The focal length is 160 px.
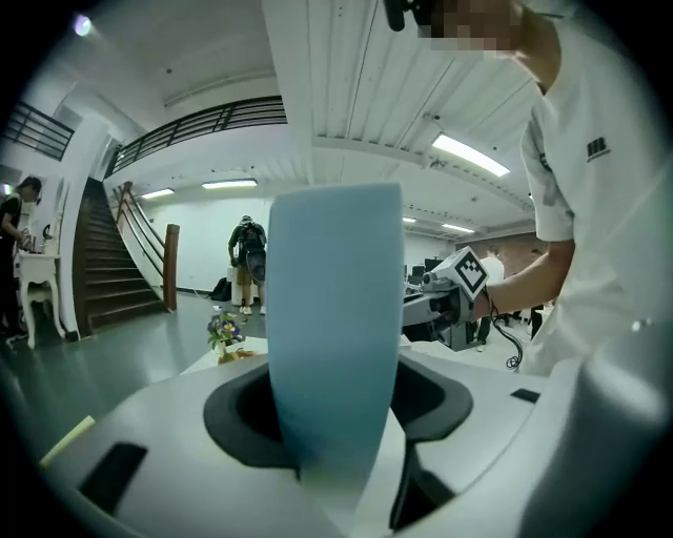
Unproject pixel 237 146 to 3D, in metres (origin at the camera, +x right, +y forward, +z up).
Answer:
(-1.571, 1.836, 1.939)

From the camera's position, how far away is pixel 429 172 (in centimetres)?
231.9

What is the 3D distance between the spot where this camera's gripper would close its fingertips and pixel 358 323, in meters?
0.051

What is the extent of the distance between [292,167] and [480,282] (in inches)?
128.38

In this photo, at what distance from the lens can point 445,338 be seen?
0.699ft

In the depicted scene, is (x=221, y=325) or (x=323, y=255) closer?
(x=323, y=255)

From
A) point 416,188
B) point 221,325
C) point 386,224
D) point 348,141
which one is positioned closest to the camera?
point 386,224

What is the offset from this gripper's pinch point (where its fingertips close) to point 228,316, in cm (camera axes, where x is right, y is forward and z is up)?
(-33.1, 29.5, -8.1)

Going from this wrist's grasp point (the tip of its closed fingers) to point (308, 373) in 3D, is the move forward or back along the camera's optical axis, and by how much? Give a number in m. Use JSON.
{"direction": "back", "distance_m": 0.040}

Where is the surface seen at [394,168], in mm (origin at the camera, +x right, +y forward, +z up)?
(984, 2413, 1800)

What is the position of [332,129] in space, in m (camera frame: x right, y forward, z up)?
(-0.076, 1.693, 1.880)

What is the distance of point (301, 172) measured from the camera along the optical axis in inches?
109.19

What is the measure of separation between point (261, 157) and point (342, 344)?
315.9 centimetres

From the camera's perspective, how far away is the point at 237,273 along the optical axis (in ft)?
7.038

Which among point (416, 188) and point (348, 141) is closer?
point (348, 141)

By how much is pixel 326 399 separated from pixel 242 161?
3391 mm

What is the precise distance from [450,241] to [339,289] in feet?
24.686

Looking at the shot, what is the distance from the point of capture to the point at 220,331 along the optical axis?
349mm

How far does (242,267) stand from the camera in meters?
2.106

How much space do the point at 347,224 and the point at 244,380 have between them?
9.8 centimetres

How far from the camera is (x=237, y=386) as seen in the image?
68mm

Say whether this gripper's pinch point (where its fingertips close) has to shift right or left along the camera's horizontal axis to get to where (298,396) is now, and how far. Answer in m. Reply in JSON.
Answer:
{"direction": "left", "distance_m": 0.029}

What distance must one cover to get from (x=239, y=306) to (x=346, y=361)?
3.078 meters

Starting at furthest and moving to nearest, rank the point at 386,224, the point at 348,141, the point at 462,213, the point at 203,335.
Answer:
the point at 462,213, the point at 348,141, the point at 203,335, the point at 386,224

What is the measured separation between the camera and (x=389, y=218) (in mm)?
68

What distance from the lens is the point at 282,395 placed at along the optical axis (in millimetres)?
71

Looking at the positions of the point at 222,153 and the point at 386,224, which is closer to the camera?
the point at 386,224
